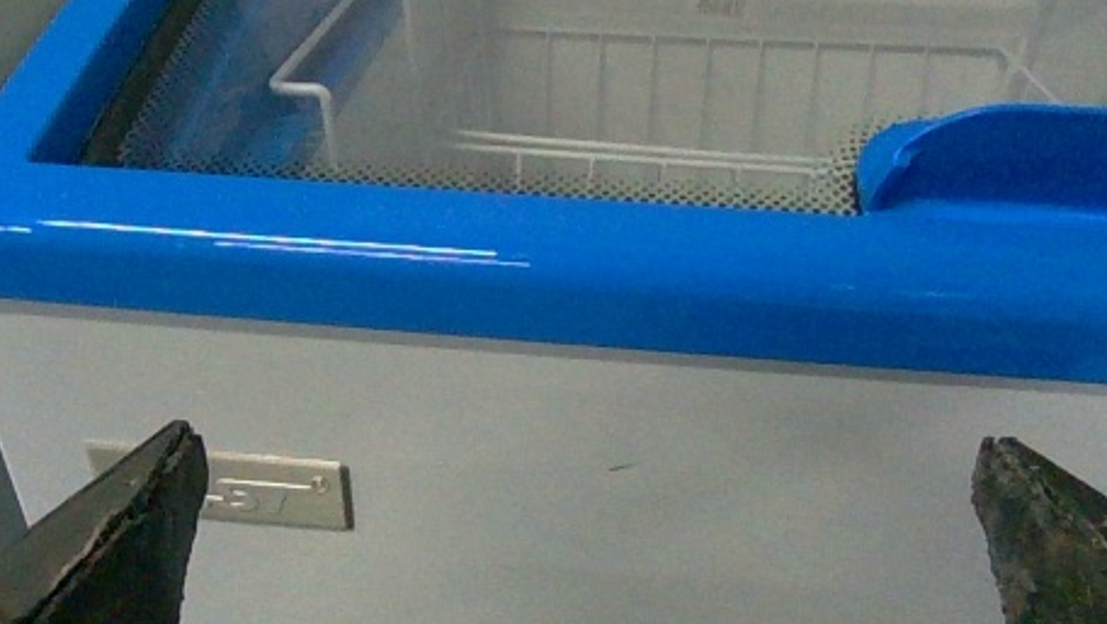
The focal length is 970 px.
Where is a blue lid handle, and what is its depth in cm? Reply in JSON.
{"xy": [1035, 163], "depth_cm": 22.5}
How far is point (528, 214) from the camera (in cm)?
22.5
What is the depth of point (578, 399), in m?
0.23
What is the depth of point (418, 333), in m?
0.23
